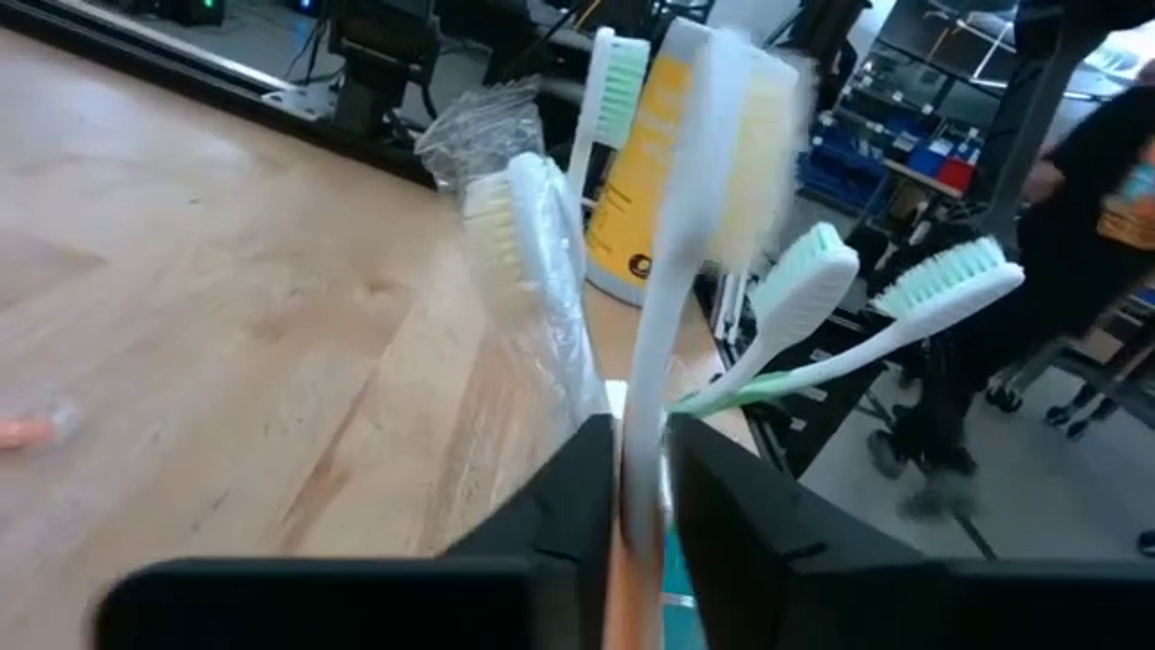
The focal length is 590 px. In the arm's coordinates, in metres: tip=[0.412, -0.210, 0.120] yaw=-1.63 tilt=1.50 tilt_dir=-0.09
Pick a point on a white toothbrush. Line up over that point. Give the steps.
White toothbrush: at (800, 291)
Going straight down, the gripper lands at: (636, 432)
Offset right in the picture ≈ 0.026 m
Offset up in the picture ≈ 0.027 m
Picture right, in the arm's axes = (cos(yaw), sin(yaw)) = (cos(-1.63), sin(-1.63)) = (-0.059, -0.998)
Picture up, in the arm's axes = (-sin(yaw), cos(yaw)) = (0.998, -0.059)
Move = offset right × picture right + offset up × picture up = 0.026 × (-0.059, -0.998) + 0.027 × (0.998, -0.059) = (0.025, -0.028) m
Target = tip + move = (0.412, -0.210) + (0.025, -0.028) = (0.437, -0.238) m
Distance to move = √(0.025² + (-0.028)²) = 0.038 m
Lined up already (within 0.02 m)? 0.038 ≥ 0.02, so no
